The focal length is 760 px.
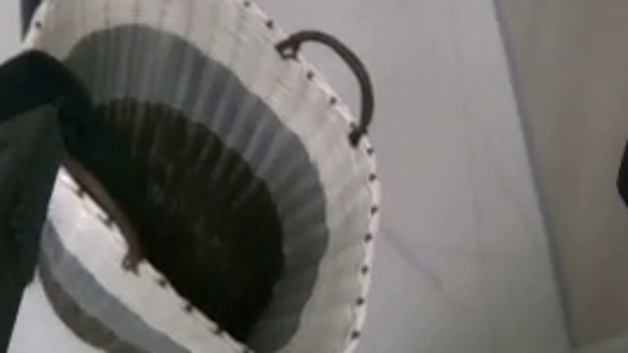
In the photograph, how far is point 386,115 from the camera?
1431mm

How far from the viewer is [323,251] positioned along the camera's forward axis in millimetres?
930

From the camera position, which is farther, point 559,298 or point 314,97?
point 559,298

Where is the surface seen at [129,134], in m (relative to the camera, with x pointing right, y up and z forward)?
(-0.265, 0.061, 1.079)

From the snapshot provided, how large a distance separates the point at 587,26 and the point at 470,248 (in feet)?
1.536

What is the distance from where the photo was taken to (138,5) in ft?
3.090

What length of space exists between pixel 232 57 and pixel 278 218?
0.820 feet

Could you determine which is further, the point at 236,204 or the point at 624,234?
the point at 624,234

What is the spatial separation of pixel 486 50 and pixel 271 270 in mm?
785

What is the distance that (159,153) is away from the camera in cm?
109.9

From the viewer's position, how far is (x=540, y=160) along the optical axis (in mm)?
1477

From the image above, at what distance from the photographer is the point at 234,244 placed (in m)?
1.090

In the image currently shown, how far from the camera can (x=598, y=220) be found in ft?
4.375

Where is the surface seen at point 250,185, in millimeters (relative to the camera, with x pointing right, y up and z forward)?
(-91, -13, 1103)

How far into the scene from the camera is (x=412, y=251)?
4.370ft

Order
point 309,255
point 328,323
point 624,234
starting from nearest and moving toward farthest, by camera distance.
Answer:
point 328,323 < point 309,255 < point 624,234

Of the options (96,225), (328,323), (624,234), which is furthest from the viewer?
(624,234)

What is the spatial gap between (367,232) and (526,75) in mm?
876

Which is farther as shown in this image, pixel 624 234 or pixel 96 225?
pixel 624 234

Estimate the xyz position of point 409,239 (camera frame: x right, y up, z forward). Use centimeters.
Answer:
(16.9, -11.0, 133.9)

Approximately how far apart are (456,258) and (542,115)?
355 millimetres

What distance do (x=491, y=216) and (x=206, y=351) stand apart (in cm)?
79.5

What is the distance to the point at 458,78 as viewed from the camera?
1.528 m
